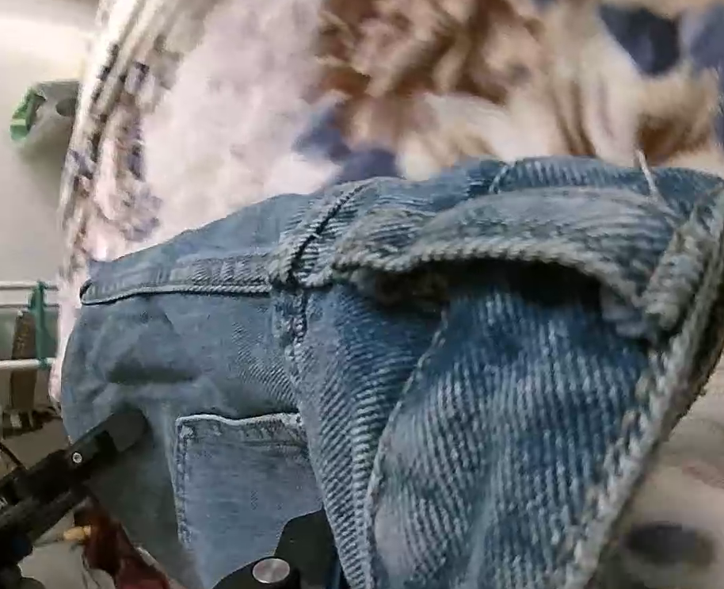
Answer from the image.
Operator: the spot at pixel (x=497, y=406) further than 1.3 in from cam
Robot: Yes
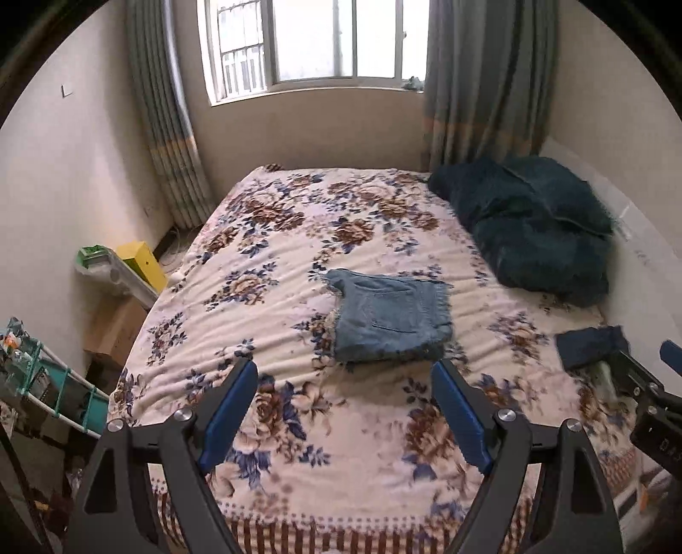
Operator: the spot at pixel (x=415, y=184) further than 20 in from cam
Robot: Yes
